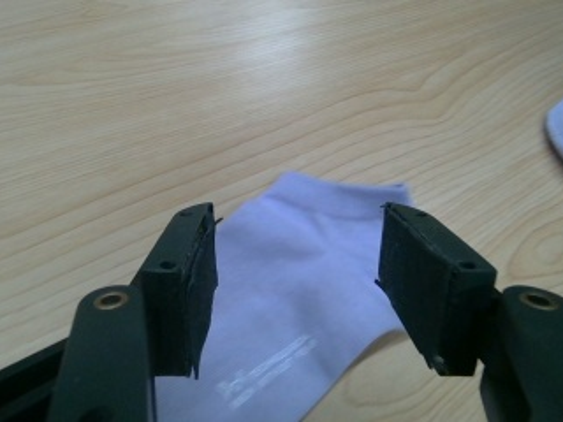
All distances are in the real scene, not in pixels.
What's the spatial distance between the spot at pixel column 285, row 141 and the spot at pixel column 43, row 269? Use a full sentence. A string stretched from the spot at pixel column 285, row 141 to the spot at pixel column 43, row 269 would measure 13.6 centimetres.
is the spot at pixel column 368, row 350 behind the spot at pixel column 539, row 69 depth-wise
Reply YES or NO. NO
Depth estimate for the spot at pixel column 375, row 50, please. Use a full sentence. From where the picture was taken, the spot at pixel column 375, row 50 is about 26.8 centimetres away.
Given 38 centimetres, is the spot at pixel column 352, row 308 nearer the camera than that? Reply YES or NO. YES
